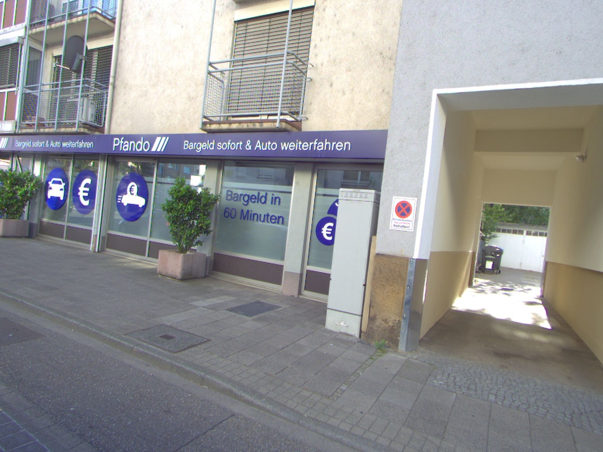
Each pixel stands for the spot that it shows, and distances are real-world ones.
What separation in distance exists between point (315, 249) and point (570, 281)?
238 inches

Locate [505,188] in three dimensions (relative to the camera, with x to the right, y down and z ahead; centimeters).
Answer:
(726, -129, 1318)

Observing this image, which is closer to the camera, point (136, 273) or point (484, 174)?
point (136, 273)

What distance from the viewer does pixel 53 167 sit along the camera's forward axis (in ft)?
37.9

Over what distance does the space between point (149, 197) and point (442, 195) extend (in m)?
6.84

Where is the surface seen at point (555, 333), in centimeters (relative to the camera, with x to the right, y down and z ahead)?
(459, 188, 663)

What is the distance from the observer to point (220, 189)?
315 inches

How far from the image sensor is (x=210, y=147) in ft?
24.5

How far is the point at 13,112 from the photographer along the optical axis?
1105 centimetres

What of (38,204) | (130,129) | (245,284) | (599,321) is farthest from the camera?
(38,204)

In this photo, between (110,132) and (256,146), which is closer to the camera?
(256,146)

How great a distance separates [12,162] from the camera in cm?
1226

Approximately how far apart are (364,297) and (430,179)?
166 centimetres

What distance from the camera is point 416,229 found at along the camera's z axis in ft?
14.9

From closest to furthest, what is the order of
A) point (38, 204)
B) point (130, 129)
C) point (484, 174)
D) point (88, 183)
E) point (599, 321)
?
1. point (599, 321)
2. point (130, 129)
3. point (88, 183)
4. point (38, 204)
5. point (484, 174)

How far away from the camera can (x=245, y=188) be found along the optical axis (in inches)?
331

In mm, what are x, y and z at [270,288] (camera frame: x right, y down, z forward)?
(-616, 1183, 7264)

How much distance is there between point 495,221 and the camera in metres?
26.1

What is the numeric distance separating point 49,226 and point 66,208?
40.7 inches

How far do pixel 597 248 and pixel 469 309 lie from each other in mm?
2786

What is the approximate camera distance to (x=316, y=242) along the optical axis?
6.98 meters

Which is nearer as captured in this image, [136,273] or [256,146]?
[256,146]

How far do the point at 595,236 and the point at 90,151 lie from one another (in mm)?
10789
